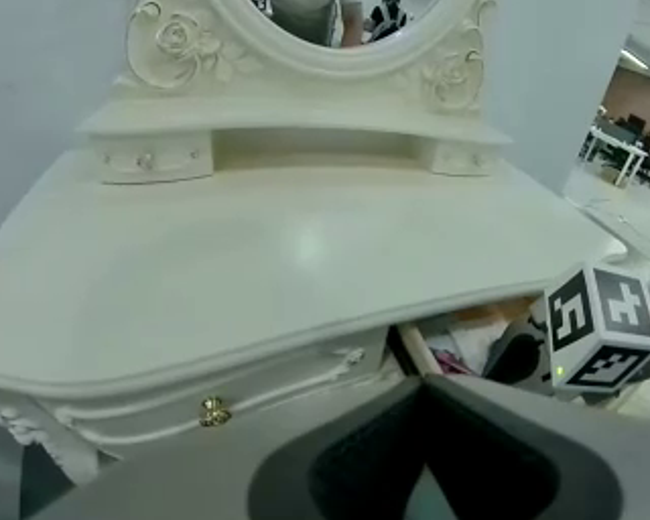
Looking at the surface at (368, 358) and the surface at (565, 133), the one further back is the surface at (565, 133).
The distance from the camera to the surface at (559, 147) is 73 centimeters.
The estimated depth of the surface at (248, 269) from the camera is 33 centimeters.
